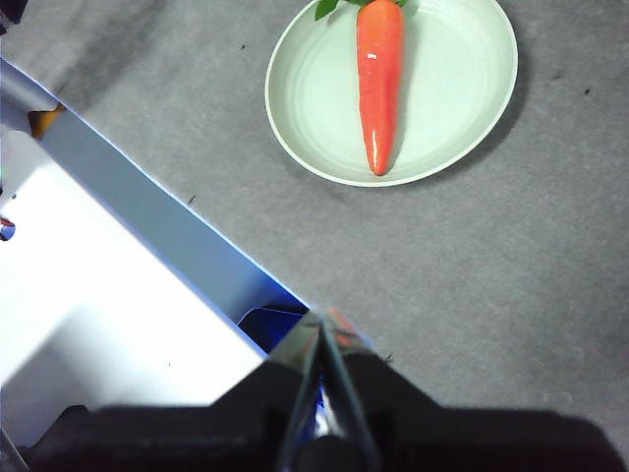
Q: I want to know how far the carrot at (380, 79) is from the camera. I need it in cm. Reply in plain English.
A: Measured from the camera, the carrot at (380, 79) is 34.1 centimetres away.
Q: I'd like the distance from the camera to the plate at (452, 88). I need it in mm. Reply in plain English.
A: In this image, the depth of the plate at (452, 88) is roughly 355 millimetres.
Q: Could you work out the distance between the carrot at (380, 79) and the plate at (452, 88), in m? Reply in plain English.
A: Measured in 3D, the distance from the carrot at (380, 79) to the plate at (452, 88) is 0.061 metres.
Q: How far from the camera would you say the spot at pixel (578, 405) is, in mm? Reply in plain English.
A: Along the camera's viewing axis, the spot at pixel (578, 405) is 278 millimetres out.
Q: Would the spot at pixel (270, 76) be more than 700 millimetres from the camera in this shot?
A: No.
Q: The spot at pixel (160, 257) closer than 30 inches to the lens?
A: Yes.
